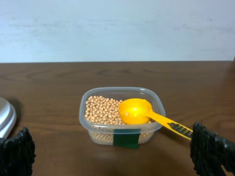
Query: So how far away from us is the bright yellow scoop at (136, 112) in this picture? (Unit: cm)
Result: 31.1
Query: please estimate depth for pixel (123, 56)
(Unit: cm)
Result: 62.8
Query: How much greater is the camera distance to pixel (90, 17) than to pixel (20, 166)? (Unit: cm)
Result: 45.6
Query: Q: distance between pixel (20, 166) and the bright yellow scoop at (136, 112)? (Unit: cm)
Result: 24.7
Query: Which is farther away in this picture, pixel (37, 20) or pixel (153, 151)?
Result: pixel (37, 20)
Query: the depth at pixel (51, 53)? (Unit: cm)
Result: 59.0
